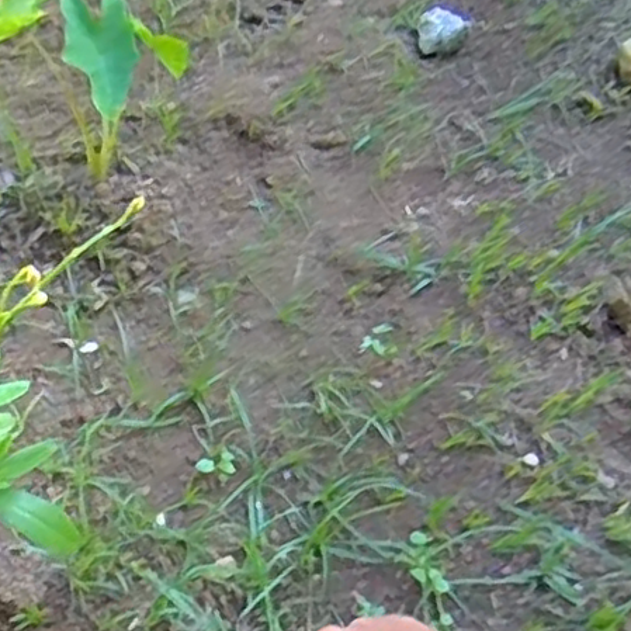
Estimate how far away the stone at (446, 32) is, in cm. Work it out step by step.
Endpoints: (415, 29), (470, 29)
Physical span ≈ 6.0 cm
Apparent span = 470 − 415 = 55 px
Focal length ≈ 880 px
Distance = focal length × physical span ÷ apparent span = 880 × 6.0 ÷ 55 = 96.0 cm
